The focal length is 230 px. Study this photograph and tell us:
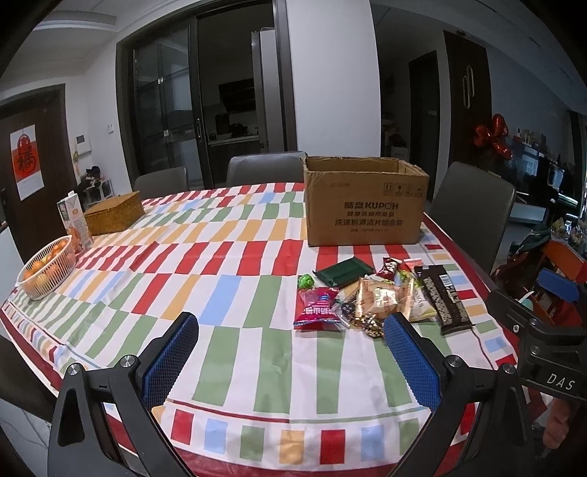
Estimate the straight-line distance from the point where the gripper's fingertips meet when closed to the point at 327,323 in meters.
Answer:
0.162

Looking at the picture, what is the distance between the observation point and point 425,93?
2111 mm

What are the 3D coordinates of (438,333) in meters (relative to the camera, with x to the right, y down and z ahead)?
(0.191, 0.109, 0.231)

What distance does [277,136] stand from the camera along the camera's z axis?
5.002ft

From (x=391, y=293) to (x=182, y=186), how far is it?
946 mm

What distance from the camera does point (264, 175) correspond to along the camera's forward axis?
0.919 meters

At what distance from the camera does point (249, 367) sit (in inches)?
8.86

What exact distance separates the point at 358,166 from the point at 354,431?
484mm

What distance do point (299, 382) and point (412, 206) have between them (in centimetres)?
34.4

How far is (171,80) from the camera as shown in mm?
1241

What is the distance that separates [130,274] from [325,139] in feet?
4.574

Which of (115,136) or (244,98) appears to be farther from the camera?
(244,98)

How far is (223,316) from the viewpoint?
0.962ft

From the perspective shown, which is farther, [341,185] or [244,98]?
[244,98]

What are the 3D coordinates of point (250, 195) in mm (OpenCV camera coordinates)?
(-136, -182, 735)

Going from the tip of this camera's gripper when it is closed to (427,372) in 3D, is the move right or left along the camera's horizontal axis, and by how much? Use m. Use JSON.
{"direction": "right", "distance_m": 0.049}

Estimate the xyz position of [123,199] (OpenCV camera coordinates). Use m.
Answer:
(-0.582, -0.176, 0.614)

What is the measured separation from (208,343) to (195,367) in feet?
0.126

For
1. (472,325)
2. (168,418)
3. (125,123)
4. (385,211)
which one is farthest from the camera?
(125,123)

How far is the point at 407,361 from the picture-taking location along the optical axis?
0.077 m

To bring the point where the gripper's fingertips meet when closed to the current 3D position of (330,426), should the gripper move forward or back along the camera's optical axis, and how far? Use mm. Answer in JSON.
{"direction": "forward", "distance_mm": 28}

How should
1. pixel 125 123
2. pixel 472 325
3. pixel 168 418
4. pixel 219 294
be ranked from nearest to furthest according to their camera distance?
1. pixel 168 418
2. pixel 472 325
3. pixel 219 294
4. pixel 125 123

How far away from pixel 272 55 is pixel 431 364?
181.7 centimetres

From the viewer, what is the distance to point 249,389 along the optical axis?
200 mm

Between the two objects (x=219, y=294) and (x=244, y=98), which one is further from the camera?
(x=244, y=98)

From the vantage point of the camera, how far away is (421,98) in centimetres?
225.0

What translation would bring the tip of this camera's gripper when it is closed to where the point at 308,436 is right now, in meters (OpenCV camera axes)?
(0.016, 0.135, 0.021)
